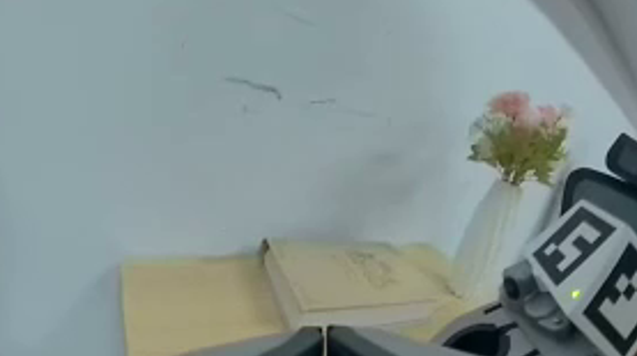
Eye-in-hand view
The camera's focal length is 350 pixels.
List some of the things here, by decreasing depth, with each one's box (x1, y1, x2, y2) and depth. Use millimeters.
1. white vase: [453, 179, 522, 299], 546 mm
2. pink flower bouquet: [469, 92, 570, 186], 464 mm
3. beige book: [262, 239, 453, 328], 417 mm

